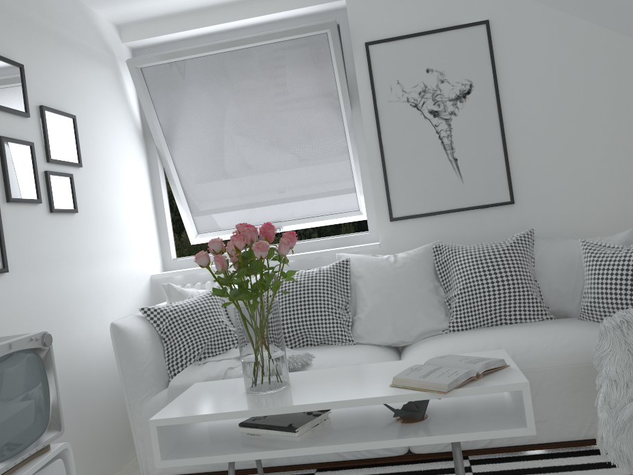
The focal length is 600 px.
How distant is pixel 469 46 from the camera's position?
349 cm

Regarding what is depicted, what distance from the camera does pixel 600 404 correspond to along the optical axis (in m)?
1.73

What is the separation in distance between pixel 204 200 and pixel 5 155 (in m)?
1.76

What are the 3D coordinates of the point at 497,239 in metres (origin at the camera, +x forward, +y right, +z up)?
(3.51, 1.05, -0.01)

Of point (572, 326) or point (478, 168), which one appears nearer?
point (572, 326)

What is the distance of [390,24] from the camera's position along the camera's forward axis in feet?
11.7

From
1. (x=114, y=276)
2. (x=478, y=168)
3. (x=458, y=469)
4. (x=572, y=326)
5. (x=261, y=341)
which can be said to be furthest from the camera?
(x=478, y=168)

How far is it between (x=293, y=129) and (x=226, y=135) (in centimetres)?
44

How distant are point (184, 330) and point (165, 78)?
5.40 ft

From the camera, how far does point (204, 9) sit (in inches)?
146

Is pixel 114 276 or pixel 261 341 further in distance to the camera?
pixel 114 276

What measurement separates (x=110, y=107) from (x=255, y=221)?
4.05ft

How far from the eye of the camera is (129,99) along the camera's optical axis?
3.80 m

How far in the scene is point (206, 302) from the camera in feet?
10.3

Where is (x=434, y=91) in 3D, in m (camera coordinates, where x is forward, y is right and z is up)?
(3.53, 0.69, 0.85)

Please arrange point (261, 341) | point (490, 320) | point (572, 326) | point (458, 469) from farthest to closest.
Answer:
point (490, 320) > point (572, 326) > point (261, 341) > point (458, 469)

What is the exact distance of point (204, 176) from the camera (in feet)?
13.4

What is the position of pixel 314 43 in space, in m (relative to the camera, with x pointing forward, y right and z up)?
(3.57, -0.01, 1.15)

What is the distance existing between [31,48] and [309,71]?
1543mm

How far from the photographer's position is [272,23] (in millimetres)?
3801

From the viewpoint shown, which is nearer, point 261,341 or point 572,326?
point 261,341

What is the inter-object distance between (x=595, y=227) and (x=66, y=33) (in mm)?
3069

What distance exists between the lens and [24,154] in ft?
8.61
